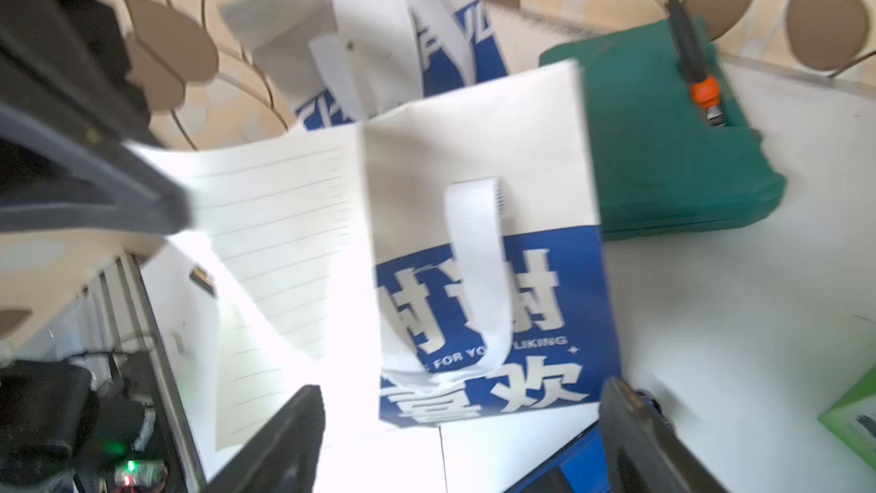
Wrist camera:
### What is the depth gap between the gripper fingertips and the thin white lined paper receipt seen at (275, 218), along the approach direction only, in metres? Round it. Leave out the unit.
0.05

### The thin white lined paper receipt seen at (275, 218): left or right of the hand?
left

